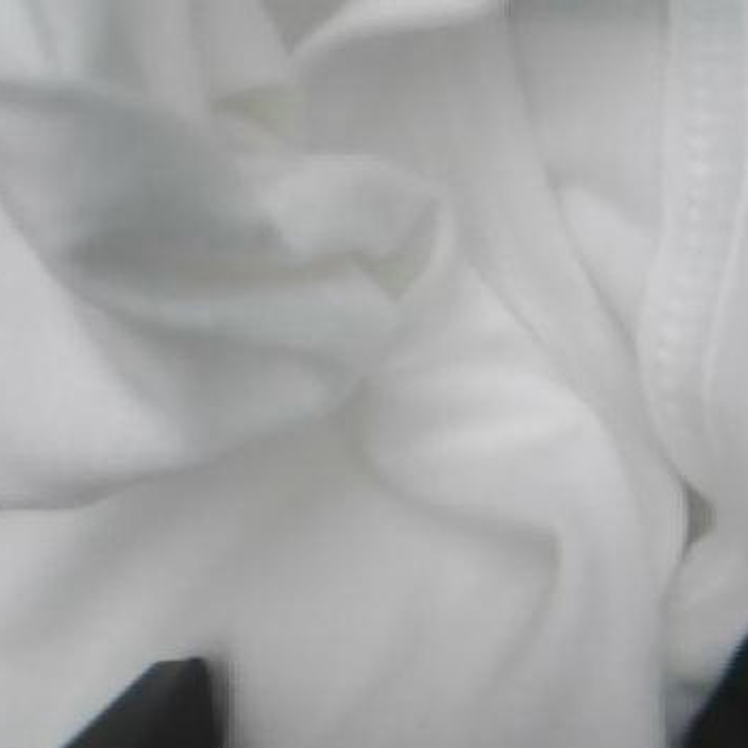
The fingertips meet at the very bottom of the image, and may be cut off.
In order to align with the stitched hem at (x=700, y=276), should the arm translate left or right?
Right!
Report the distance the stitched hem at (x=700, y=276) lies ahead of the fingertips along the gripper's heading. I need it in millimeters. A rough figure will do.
Around 6 mm forward.
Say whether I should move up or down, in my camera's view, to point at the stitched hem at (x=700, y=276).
Up.
